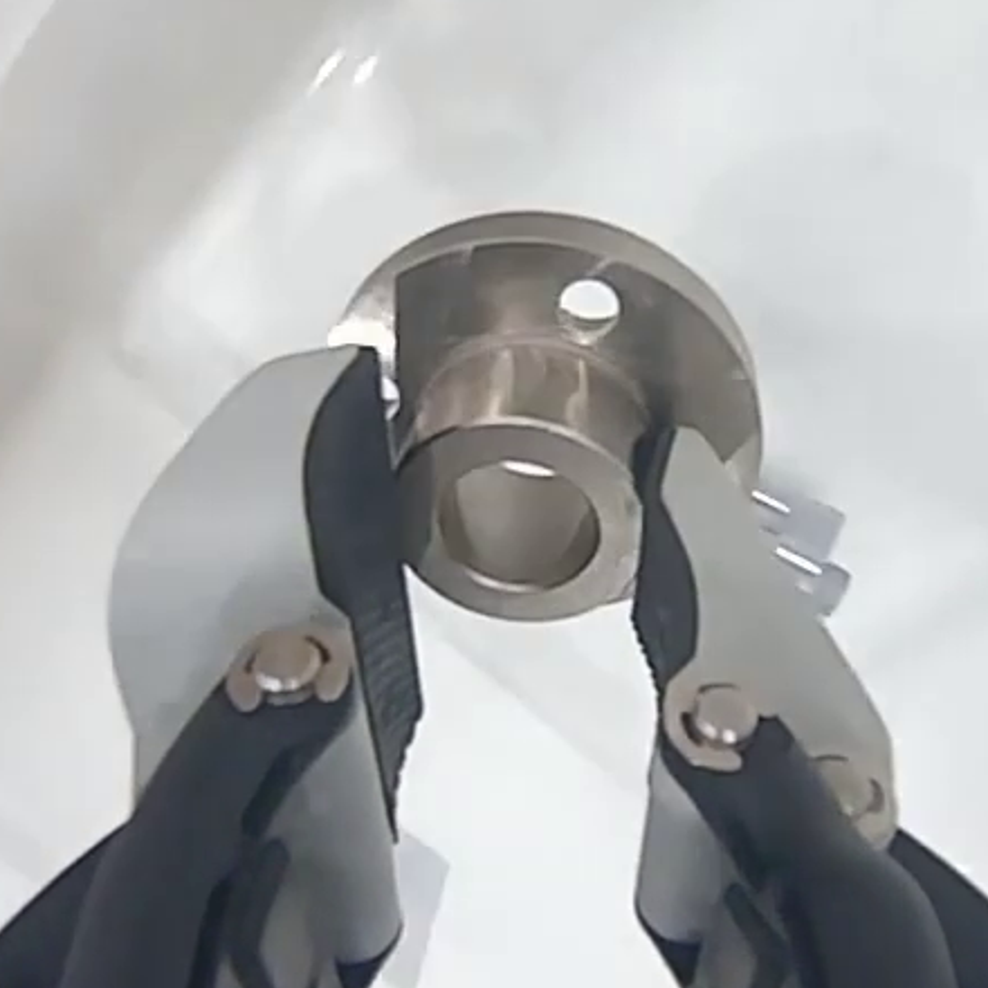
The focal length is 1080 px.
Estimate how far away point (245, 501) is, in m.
0.109
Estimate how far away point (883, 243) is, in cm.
19.2
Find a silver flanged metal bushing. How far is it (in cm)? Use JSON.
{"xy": [535, 340], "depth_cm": 13.4}
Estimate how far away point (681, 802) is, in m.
0.086
